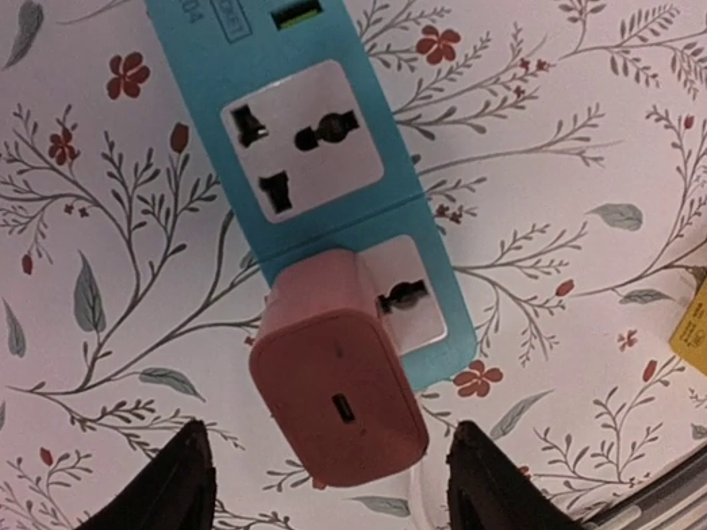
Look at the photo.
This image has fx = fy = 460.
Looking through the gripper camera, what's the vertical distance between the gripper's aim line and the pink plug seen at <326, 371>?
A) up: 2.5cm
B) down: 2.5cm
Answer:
A) up: 2.5cm
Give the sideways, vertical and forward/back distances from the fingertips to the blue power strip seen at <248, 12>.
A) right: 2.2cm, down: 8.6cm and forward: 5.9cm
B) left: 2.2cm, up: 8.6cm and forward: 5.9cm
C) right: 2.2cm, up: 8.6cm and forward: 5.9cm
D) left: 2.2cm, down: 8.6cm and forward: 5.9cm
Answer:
B) left: 2.2cm, up: 8.6cm and forward: 5.9cm
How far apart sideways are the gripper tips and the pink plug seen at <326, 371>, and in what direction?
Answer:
left: 0.1cm
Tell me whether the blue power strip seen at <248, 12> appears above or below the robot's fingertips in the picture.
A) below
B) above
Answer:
B) above
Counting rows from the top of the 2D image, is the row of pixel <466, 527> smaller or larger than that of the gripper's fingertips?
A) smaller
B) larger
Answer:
B) larger
